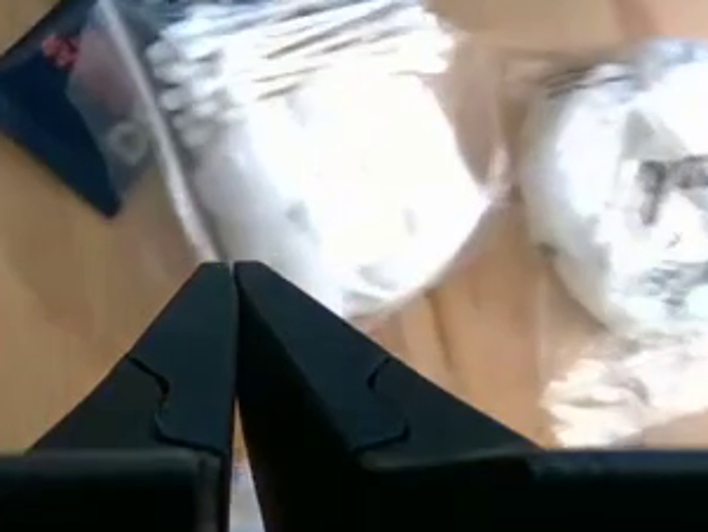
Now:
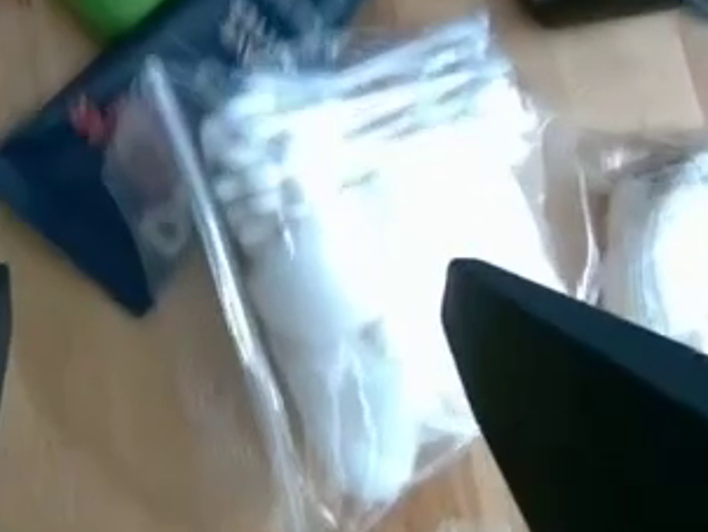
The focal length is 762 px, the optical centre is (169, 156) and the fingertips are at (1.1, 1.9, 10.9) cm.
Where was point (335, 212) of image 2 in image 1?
[265, 116]
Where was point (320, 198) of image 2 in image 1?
[251, 104]
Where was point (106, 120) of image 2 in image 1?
[72, 51]
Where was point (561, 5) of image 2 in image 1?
out of view
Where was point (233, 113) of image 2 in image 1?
[172, 36]
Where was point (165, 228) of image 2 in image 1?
[126, 139]
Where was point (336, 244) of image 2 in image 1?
[266, 142]
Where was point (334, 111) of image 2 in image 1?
[263, 33]
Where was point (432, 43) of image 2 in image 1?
out of view
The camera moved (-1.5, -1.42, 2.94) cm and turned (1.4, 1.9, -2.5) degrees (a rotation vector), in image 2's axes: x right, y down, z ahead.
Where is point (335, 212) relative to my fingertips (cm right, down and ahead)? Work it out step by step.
Same point in image 1: (265, 116)
Lens distortion: small
Corrected for the turn = (265, 116) rotated by (-1.4, -1.9, 2.5) degrees = (241, 138)
Parallax in x = 241 - 335 = -94 px
Pixels from centre = 241 - 169 = 72 px
Depth = (focal length × move right - pixels from centre × move ahead) / parallax = (762 × (-1.5) - 72 × 2.94) / (-94) = (-1143 - 211.68) / (-94) = -1354.68 / (-94) = 14.4 cm
Right of the camera = (x - centre x) × depth / focal length = (335 - 169) × 14.4 / 762 = 3.1 cm
Down from the camera = (y - centre y) × depth / focal length = (212 - 156) × 14.4 / 762 = 1.1 cm
From the fingertips = (right, down, depth) - fingertips = (3.1, 1.1, 14.4) - (1.1, 1.9, 10.9) = (2.0, -0.8, 3.5) cm
Would the fingertips close on that exact spot? no
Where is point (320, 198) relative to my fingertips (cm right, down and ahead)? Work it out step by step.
Same point in image 1: (251, 104)
Lens distortion: small
Corrected for the turn = (251, 104) rotated by (-1.4, -1.9, 2.5) degrees = (227, 126)
Parallax in x = 227 - 320 = -93 px
Pixels from centre = 227 - 169 = 58 px
Depth = (focal length × move right - pixels from centre × move ahead) / parallax = (762 × (-1.5) - 58 × 2.94) / (-93) = (-1143 - 170.52) / (-93) = -1313.52 / (-93) = 14.1 cm
Right of the camera = (x - centre x) × depth / focal length = (320 - 169) × 14.1 / 762 = 2.8 cm
Down from the camera = (y - centre y) × depth / focal length = (198 - 156) × 14.1 / 762 = 0.8 cm
From the fingertips = (right, down, depth) - fingertips = (2.8, 0.8, 14.1) - (1.1, 1.9, 10.9) = (1.7, -1.1, 3.2) cm
Would the fingertips close on that exact spot? no
